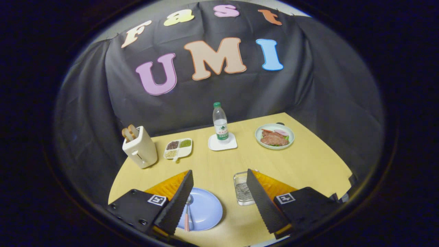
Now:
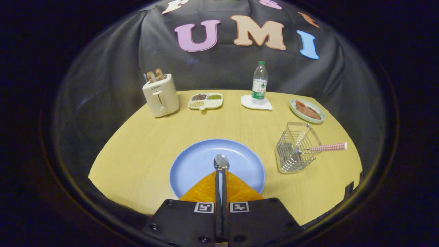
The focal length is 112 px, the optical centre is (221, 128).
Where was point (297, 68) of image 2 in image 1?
[261, 88]
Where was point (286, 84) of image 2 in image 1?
[253, 109]
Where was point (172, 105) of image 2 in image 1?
[151, 159]
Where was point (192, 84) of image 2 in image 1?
[166, 127]
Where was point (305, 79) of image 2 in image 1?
[271, 97]
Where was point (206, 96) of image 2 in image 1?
[178, 144]
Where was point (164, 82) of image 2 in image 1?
[138, 142]
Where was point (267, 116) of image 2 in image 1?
[232, 155]
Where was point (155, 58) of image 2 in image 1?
[126, 105]
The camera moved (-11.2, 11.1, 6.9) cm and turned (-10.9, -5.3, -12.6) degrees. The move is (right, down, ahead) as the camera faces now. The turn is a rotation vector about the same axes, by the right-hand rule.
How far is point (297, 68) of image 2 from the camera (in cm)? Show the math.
In image 1: (261, 88)
Lens distortion: too large to triangulate
Estimated depth ≈ 52.1 cm
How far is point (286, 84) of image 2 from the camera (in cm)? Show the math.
In image 1: (253, 109)
Lens distortion: too large to triangulate
Estimated depth ≈ 62.5 cm
